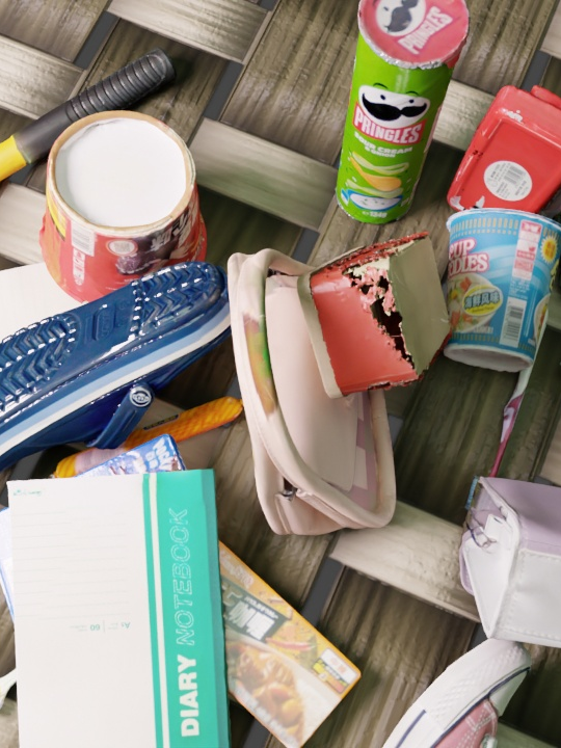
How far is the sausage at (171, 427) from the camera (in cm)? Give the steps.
Edges: (54, 476), (241, 404)
True span ≈ 15.7 cm
Span in pixels = √((241 − 54)² + (476 − 404)²) = 200 px
Focal length ≈ 950 px
Distance = focal length × true span ÷ span in pixels = 950 × 15.7 ÷ 200 = 74.6 cm
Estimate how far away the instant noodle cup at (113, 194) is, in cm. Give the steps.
Edges: (107, 111), (107, 294)
True span ≈ 14.4 cm
Span in pixels = 294 − 111 = 183 px
Distance = focal length × true span ÷ span in pixels = 950 × 14.4 ÷ 183 = 74.8 cm
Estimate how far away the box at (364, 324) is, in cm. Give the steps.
Edges: (359, 248), (395, 386)
True span ≈ 9.9 cm
Span in pixels = √((395 − 359)² + (386 − 248)²) = 143 px
Distance = focal length × true span ÷ span in pixels = 950 × 9.9 ÷ 143 = 65.8 cm
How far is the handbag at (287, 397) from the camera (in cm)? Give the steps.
Edges: (274, 249), (324, 534)
True span ≈ 19.8 cm
Span in pixels = √((324 − 274)² + (534 − 249)²) = 289 px
Distance = focal length × true span ÷ span in pixels = 950 × 19.8 ÷ 289 = 65.1 cm
